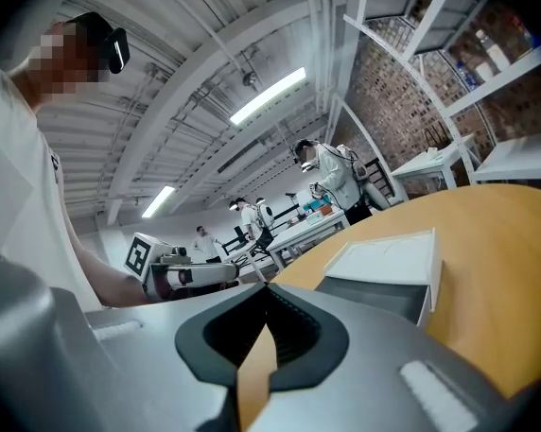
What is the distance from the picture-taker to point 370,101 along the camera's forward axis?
59.59 inches

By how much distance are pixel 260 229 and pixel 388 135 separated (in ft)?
8.228

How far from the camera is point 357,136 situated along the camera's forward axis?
2514 mm

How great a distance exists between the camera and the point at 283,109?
7.512ft

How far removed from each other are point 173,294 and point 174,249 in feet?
0.252

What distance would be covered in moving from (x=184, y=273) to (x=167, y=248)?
6.6 centimetres

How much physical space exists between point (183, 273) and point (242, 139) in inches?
114.54

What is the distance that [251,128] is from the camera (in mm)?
2488

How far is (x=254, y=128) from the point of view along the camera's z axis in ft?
8.126

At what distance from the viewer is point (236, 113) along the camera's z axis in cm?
144.7

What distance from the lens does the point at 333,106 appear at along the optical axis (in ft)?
7.883

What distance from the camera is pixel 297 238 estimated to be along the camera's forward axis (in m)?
1.193

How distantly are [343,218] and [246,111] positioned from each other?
1607mm

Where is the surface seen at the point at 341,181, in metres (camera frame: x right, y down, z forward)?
(0.587, -0.289, 1.085)

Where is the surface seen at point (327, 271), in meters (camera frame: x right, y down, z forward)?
(0.137, 0.134, 0.316)

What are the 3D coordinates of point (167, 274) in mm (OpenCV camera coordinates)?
(-145, 83, 168)

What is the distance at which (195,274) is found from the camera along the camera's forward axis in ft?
0.555

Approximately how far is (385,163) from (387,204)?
149.9 cm
